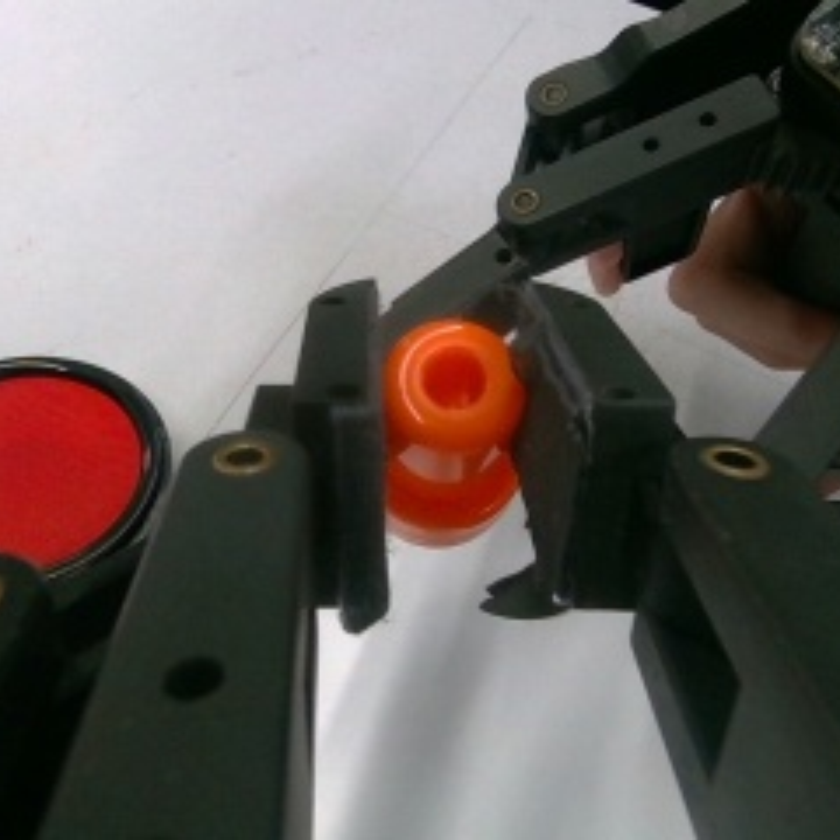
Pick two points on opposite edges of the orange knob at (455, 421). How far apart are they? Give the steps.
Real span ≈ 3.2 cm
Opposite edges: (455, 320), (455, 544)
Span in the image = 544 - 320 = 224 px
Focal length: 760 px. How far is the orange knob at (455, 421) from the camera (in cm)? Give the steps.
Distance from the camera = focal length · real span / span in the image = 760 · 3.2 / 224 = 10.9 cm
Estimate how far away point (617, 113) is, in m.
0.143
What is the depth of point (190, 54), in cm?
31.6
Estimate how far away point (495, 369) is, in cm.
10.4
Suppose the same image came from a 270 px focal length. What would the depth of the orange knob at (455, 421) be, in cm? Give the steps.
Distance from the camera = focal length · real span / span in the image = 270 · 3.2 / 224 = 3.9 cm
